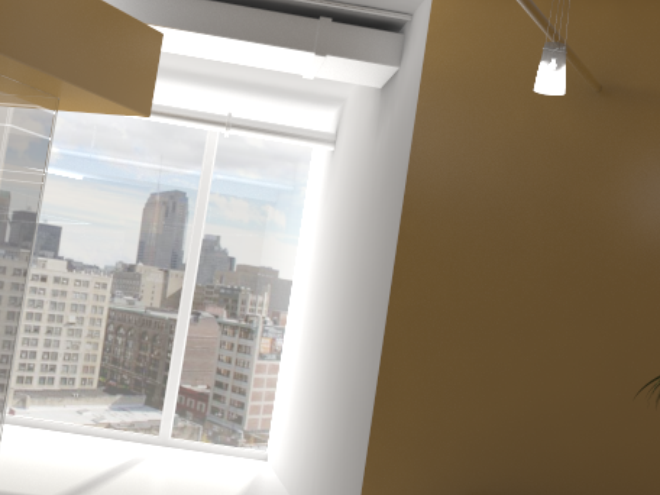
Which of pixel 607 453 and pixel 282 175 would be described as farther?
pixel 282 175

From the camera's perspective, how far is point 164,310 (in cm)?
1743

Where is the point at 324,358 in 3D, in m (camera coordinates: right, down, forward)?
(-0.05, 1.11, 12.93)

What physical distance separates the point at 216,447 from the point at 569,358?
9.11 meters

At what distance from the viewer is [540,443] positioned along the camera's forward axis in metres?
9.08

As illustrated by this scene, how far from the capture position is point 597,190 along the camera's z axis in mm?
9141

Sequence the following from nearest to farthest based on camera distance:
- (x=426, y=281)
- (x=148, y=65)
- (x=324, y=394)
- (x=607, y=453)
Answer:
(x=607, y=453) → (x=426, y=281) → (x=148, y=65) → (x=324, y=394)

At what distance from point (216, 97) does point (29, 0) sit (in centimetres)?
718

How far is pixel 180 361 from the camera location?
17.4 m

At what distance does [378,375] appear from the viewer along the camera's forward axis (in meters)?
9.59

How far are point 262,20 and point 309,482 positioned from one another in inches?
182

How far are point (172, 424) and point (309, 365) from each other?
3.79 metres

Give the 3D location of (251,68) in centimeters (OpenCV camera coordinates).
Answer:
(-86, -194, 1385)

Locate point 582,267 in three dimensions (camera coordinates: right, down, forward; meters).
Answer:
(1.78, 0.14, 9.11)

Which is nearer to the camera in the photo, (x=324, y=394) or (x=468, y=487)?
(x=468, y=487)

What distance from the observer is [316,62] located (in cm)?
1113

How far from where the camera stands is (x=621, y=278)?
29.5 ft

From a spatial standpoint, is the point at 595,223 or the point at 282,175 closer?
the point at 595,223

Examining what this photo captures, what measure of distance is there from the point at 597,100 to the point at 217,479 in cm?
717

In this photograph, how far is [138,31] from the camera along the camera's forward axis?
10.0 m

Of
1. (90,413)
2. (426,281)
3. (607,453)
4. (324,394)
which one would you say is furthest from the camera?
(90,413)

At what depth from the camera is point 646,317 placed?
890cm

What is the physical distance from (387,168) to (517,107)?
5.35 feet
